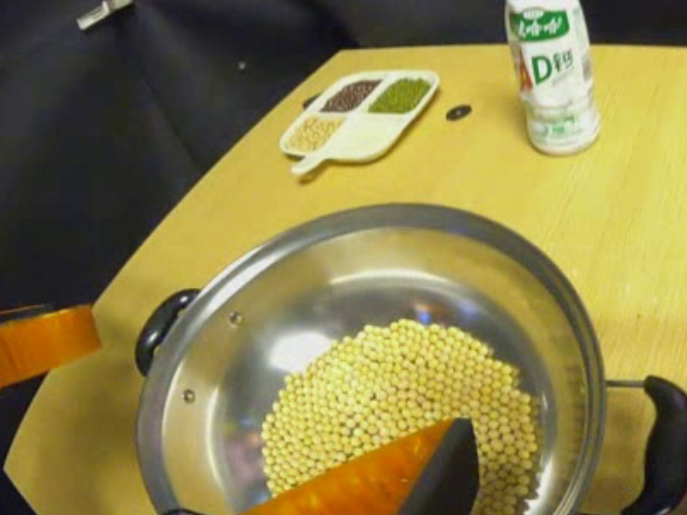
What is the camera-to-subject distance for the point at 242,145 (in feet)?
2.244

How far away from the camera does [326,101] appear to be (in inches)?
24.94

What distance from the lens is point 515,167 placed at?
448 mm

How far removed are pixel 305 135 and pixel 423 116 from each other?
0.135 m

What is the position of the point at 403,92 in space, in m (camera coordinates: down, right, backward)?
(-0.204, 0.058, -0.581)

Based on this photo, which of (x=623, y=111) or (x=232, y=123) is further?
(x=232, y=123)

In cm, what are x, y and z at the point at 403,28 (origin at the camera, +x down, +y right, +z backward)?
(-37.5, 6.4, -74.1)

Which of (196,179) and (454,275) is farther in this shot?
(196,179)

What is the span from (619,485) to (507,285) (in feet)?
0.445

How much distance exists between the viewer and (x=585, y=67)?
37.3 centimetres

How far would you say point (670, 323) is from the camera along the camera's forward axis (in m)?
0.285

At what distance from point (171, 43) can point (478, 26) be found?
0.523 meters

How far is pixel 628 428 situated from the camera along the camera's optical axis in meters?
0.250

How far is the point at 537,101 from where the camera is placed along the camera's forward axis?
0.399 m

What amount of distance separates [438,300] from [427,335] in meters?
0.024

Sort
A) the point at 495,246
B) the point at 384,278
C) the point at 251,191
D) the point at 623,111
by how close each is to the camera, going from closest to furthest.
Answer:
the point at 495,246 < the point at 384,278 < the point at 623,111 < the point at 251,191

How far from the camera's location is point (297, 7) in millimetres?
780

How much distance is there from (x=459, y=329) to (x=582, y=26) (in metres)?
0.271

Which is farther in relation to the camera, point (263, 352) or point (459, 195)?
point (459, 195)

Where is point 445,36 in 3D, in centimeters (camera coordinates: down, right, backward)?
(-36.1, 12.8, -72.8)

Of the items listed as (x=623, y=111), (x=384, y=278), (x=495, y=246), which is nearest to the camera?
(x=495, y=246)

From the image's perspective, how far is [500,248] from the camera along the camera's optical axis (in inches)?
10.92

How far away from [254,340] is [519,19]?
0.314m
